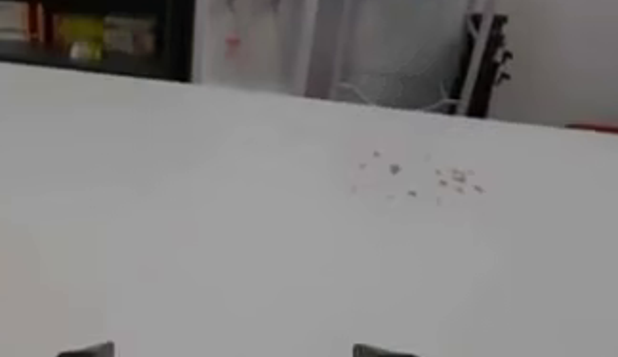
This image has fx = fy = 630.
3D dist the spot at (92,31) to the spot at (512,182) ... 151 centimetres
the spot at (552,231) vs the spot at (273,39) closest ... The spot at (552,231)
farther from lens, the spot at (260,140) or the spot at (92,31) ... The spot at (92,31)
